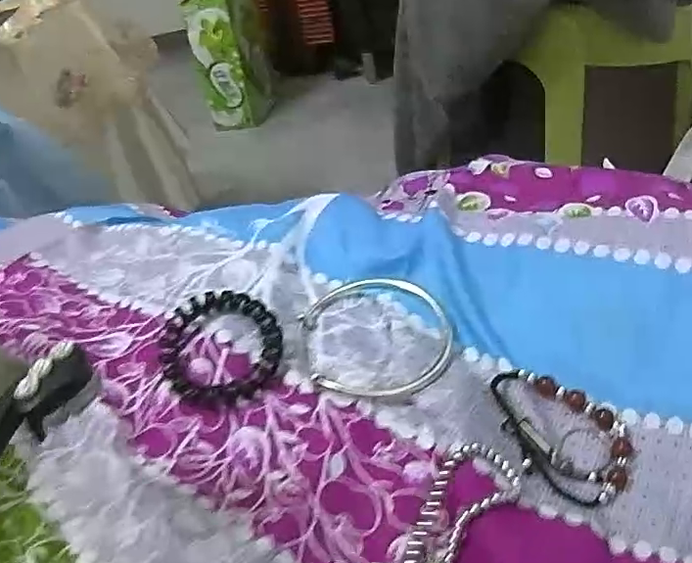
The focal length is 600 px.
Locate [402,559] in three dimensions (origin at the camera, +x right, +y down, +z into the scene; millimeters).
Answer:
(18, 85, 170)

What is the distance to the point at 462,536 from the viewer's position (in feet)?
0.558

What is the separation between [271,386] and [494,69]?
0.452 metres

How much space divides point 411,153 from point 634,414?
2.199ft

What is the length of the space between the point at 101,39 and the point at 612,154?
65.3 cm

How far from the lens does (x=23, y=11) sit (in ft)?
2.083

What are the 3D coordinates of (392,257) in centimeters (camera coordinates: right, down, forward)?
(2.0, -1.1, 26.7)

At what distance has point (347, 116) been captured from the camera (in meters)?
1.395

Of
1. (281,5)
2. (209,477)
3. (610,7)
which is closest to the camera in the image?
(209,477)

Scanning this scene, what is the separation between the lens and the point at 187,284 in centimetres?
27.8

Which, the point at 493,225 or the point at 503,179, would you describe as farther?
the point at 503,179

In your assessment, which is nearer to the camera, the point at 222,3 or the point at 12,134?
the point at 12,134

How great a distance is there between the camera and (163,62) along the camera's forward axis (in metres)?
2.074

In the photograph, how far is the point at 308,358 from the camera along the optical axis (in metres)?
0.239

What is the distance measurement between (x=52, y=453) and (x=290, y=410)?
99 millimetres

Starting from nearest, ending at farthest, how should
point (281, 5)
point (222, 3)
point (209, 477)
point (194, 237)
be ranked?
point (209, 477) → point (194, 237) → point (222, 3) → point (281, 5)

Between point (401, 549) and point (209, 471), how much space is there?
73 mm

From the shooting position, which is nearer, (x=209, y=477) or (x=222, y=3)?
(x=209, y=477)

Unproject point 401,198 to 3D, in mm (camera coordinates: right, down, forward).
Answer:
(37, -57, 407)

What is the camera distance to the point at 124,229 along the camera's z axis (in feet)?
1.102

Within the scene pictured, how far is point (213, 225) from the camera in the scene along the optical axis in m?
0.315

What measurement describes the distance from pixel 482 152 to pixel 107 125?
0.502 m

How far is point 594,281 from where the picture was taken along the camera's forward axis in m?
0.227
